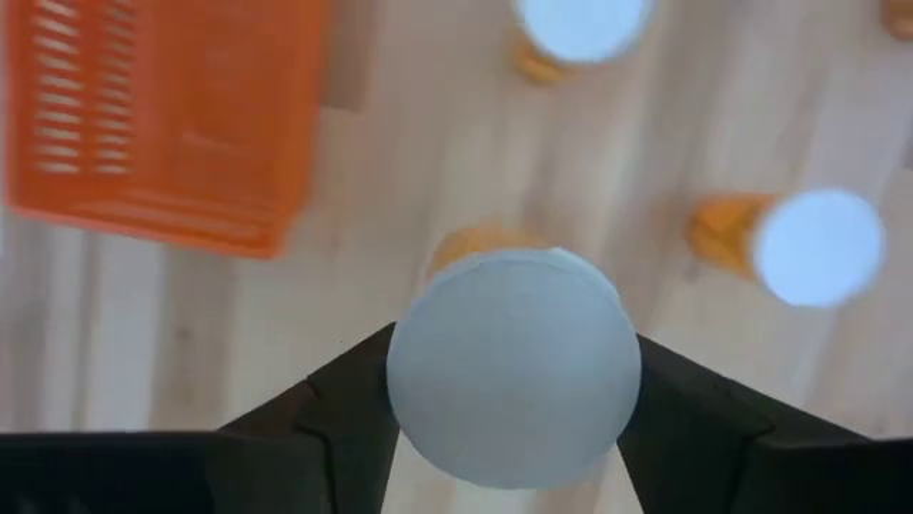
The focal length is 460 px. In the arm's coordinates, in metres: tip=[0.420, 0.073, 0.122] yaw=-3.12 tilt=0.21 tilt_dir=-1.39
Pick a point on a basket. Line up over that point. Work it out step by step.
Basket: pixel (163, 87)
Spot straight below the gripper: (501, 338)
Error right in the picture ≈ -0.159 m
Error up in the picture ≈ 0.085 m
Picture right, in the arm's axes = (cos(yaw), sin(yaw)) = (cos(-3.12), sin(-3.12)) = (-1.000, -0.022)
Picture up, in the arm's axes = (-sin(yaw), cos(yaw)) = (0.022, -1.000)
Move = error right × picture right + error up × picture up = -0.159 × (-1.000, -0.022) + 0.085 × (0.022, -1.000) = (0.161, -0.082) m
New position = tip + move = (0.420, 0.073) + (0.161, -0.082) = (0.581, -0.009) m
Length of the move = √(0.161² + (-0.082)²) = 0.181 m
Lined up to begin with (within 0.02 m)? 0.181 ≥ 0.02, so no
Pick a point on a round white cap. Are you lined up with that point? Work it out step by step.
Round white cap: pixel (581, 30)
Spot straight below the gripper: (501, 338)
Error right in the picture ≈ 0.030 m
Error up in the picture ≈ 0.088 m
Picture right, in the arm's axes = (cos(yaw), sin(yaw)) = (cos(-3.12), sin(-3.12)) = (-1.000, -0.022)
Picture up, in the arm's axes = (-sin(yaw), cos(yaw)) = (0.022, -1.000)
Move = error right × picture right + error up × picture up = 0.030 × (-1.000, -0.022) + 0.088 × (0.022, -1.000) = (-0.028, -0.089) m
New position = tip + move = (0.420, 0.073) + (-0.028, -0.089) = (0.392, -0.016) m
Length of the move = √((-0.028)² + (-0.089)²) = 0.093 m
Lined up (within 0.02 m)? 0.093 ≥ 0.02, so no
